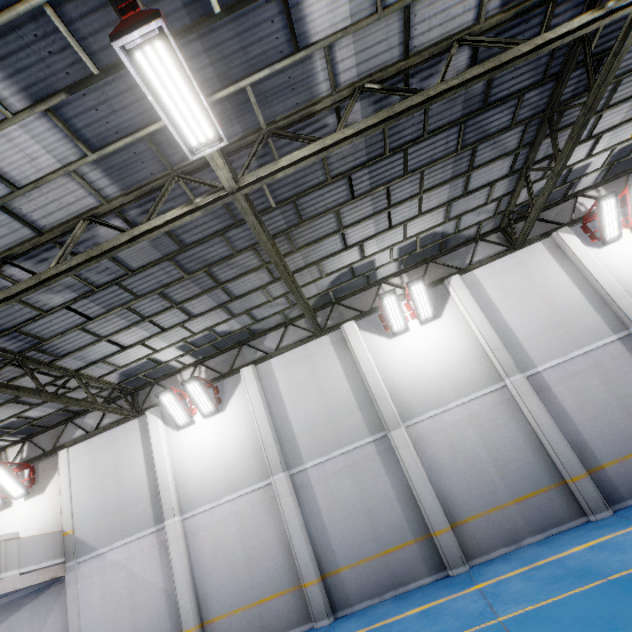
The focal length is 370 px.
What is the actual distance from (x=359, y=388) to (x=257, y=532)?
5.55 m

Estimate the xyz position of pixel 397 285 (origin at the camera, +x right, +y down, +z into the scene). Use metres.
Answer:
(2.97, -1.10, 13.41)

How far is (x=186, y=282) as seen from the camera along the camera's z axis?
392 inches

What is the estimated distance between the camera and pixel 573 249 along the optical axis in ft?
40.4

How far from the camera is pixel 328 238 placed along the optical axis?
10394mm

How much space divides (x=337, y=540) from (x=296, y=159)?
10.3 metres

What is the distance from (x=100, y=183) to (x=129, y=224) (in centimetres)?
103

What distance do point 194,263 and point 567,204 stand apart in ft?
42.7

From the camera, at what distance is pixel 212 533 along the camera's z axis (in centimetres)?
1148

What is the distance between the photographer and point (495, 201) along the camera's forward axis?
38.9 feet

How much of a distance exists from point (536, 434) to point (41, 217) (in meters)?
13.3

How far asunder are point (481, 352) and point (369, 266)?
15.2 ft

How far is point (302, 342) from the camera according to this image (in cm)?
1338

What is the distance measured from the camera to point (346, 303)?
13.7 m

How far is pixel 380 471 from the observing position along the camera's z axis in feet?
36.6

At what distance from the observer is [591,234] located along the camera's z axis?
1262cm

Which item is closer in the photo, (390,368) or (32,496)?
(390,368)

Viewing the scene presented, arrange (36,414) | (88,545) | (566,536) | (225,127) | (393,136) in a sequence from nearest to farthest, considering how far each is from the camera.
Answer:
1. (225,127)
2. (393,136)
3. (566,536)
4. (88,545)
5. (36,414)

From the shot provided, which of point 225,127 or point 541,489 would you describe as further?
point 541,489

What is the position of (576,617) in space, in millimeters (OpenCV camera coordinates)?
(4048, 4692, 5513)

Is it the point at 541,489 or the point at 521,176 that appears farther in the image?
the point at 521,176

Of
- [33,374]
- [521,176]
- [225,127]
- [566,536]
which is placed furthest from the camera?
[521,176]

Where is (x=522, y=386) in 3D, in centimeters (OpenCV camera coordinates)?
(626, 216, 1100)
